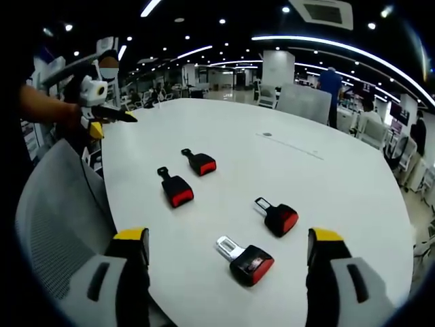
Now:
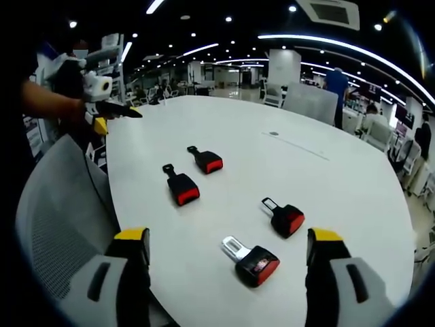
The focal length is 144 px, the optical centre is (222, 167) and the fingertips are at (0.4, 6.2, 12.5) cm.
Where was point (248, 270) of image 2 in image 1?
[242, 269]
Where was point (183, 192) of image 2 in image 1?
[177, 194]
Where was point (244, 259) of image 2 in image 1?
[238, 259]
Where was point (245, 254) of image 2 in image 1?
[239, 253]
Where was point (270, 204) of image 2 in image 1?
[264, 203]
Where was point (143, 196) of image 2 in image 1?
[139, 199]
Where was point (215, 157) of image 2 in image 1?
[208, 158]
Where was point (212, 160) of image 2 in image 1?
[206, 162]
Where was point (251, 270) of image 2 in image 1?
[245, 269]
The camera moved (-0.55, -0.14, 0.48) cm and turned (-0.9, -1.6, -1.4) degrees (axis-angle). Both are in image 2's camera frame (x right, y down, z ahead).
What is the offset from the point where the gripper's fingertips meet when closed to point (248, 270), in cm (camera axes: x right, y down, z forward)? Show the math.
Same point in image 1: (242, 269)
Lens distortion: too large to triangulate
Depth by eye: about 14.2 cm
Right of the camera: about 3.2 cm
Down from the camera: about 12.5 cm
Offset = (right, down, depth) - fingertips = (3.2, 12.5, 14.2) - (0.4, 6.2, 12.5) = (2.8, 6.3, 1.7) cm
Would the fingertips close on that exact spot? no
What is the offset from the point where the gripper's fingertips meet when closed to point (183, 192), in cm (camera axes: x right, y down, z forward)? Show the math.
Same point in image 1: (177, 194)
Lens distortion: small
Corrected for the turn = (177, 194) rotated by (0.9, 1.6, 1.4) degrees = (181, 190)
Parallax in x = 181 - 183 = -2 px, too small to triangulate
Depth by eye: about 25.5 cm
Right of the camera: about -7.2 cm
Down from the camera: about 4.5 cm
Offset = (right, down, depth) - fingertips = (-7.2, 4.5, 25.5) - (0.4, 6.2, 12.5) = (-7.6, -1.7, 13.0) cm
Would the fingertips close on that exact spot? no
